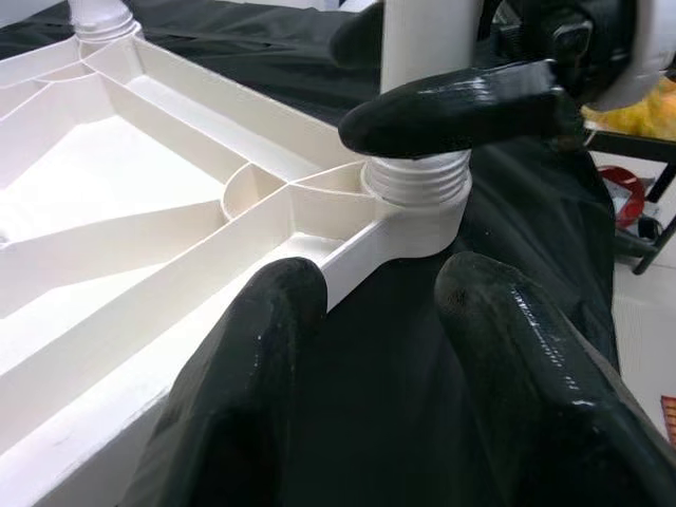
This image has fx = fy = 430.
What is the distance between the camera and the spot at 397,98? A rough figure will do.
about 12 centimeters
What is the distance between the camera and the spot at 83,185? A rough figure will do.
about 25 centimeters
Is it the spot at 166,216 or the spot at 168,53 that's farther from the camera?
the spot at 168,53
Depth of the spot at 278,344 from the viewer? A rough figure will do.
about 7 centimeters
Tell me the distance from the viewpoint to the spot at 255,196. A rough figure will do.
about 22 centimeters
